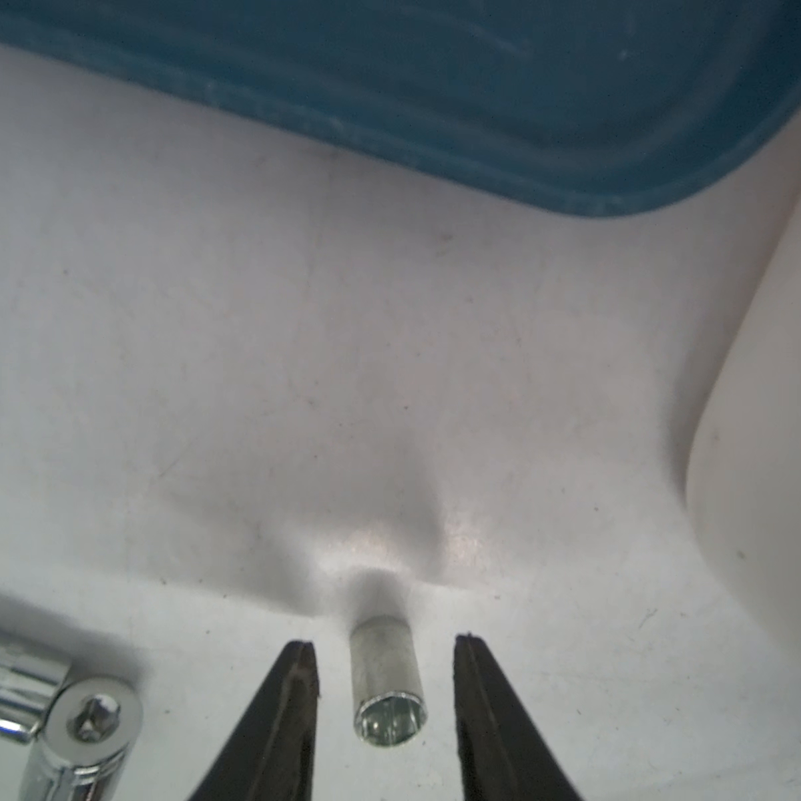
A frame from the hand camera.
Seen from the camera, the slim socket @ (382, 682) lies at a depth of 9.6 cm.
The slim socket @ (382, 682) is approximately 1.5 cm in width.
